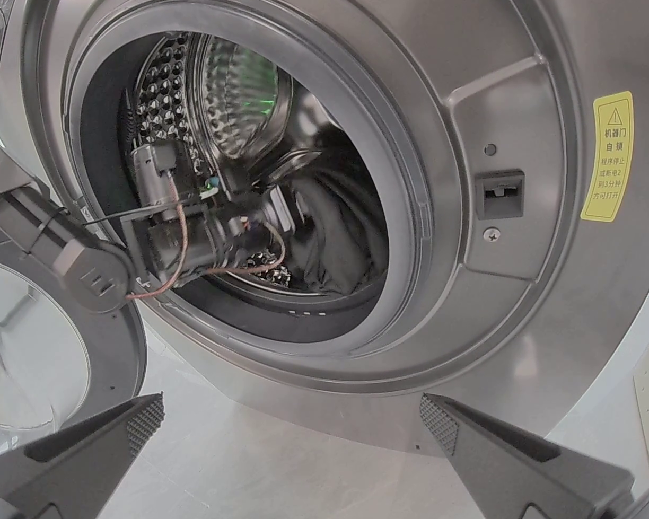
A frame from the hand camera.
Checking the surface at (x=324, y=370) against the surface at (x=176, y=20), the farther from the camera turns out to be the surface at (x=324, y=370).
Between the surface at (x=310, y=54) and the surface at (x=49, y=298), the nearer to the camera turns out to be the surface at (x=310, y=54).
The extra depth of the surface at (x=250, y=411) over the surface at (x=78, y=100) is 424 millimetres.
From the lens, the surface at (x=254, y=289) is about 348 millimetres away.
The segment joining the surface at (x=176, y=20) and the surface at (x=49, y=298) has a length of 337 millimetres.
